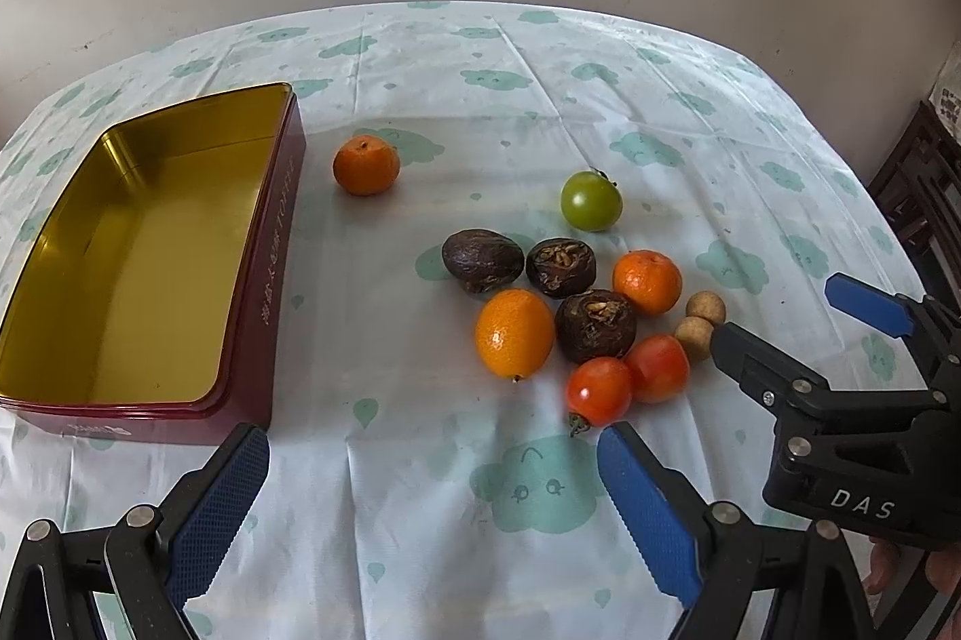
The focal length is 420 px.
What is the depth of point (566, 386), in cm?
19.0
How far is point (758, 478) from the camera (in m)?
0.160
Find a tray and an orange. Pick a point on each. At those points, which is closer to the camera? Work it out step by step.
Tray: pixel (144, 305), depth ≈ 21.1 cm
Orange: pixel (514, 329), depth ≈ 17.3 cm
Depths: 17.3 < 21.1
Closer to the camera: orange
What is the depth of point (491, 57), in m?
0.376
